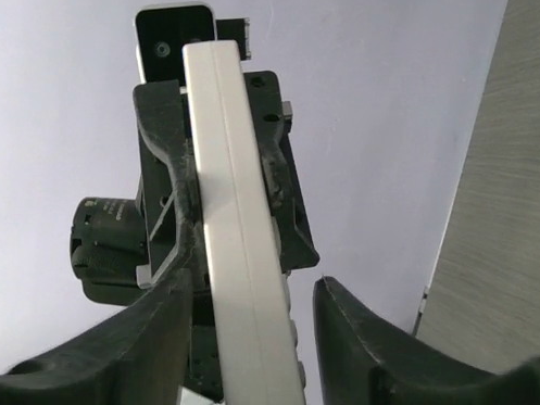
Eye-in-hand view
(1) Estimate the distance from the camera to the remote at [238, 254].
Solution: Roughly 4.9 inches
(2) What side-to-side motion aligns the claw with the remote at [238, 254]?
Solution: Left by 0.1 inches
